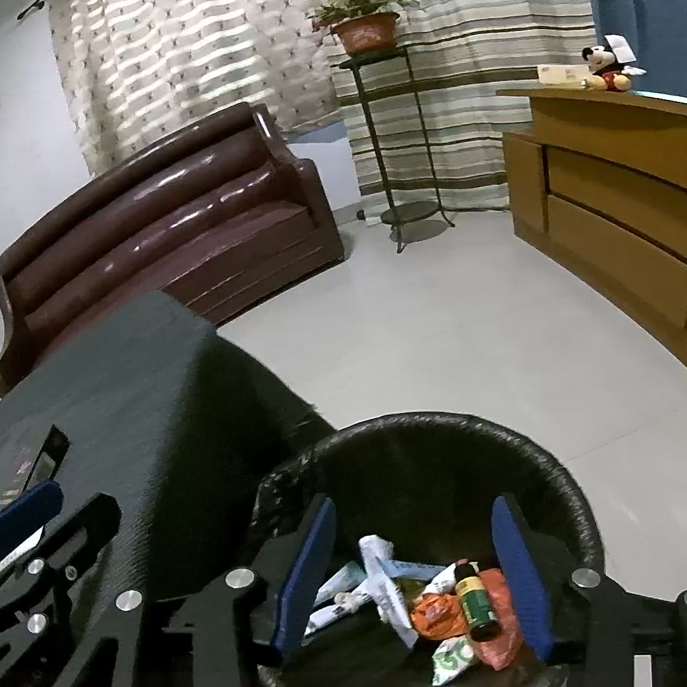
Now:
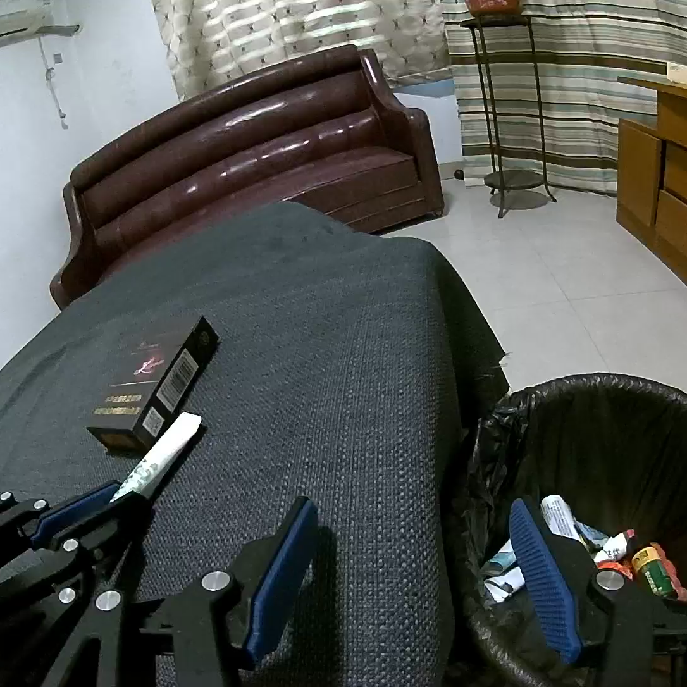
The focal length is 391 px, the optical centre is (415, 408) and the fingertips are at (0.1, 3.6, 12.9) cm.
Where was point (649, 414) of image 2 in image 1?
[444, 445]
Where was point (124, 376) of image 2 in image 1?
[12, 475]
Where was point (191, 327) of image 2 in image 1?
[46, 435]
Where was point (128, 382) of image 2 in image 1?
[13, 480]
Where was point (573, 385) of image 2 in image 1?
[358, 432]
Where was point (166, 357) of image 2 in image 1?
[32, 459]
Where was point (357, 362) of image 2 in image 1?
[114, 461]
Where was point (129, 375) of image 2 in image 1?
[14, 474]
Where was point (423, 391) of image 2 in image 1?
[150, 480]
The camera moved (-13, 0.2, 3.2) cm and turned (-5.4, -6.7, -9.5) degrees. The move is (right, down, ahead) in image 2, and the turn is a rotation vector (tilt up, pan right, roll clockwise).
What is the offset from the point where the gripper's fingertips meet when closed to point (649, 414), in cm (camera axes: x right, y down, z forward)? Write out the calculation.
Match in image 1: (444, 445)
Lens distortion: too large to triangulate
Depth by eye ≈ 26.9 cm
Right of the camera ≈ 18.4 cm
Down from the camera ≈ 0.5 cm
From the fingertips = (right, down, depth) − fingertips = (18.4, 0.5, 26.9) − (0.1, 3.6, 12.9) = (18.3, -3.1, 14.0) cm
If I closed now, would that point be between the fingertips? no
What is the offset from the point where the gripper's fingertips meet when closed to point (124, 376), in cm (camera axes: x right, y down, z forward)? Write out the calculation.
Match in image 1: (12, 475)
Lens distortion: too large to triangulate
Depth by eye ≈ 18.7 cm
Right of the camera ≈ -17.6 cm
Down from the camera ≈ -1.9 cm
From the fingertips = (right, down, depth) − fingertips = (-17.6, -1.9, 18.7) − (0.1, 3.6, 12.9) = (-17.7, -5.5, 5.8) cm
If I closed now, would that point be between the fingertips? no
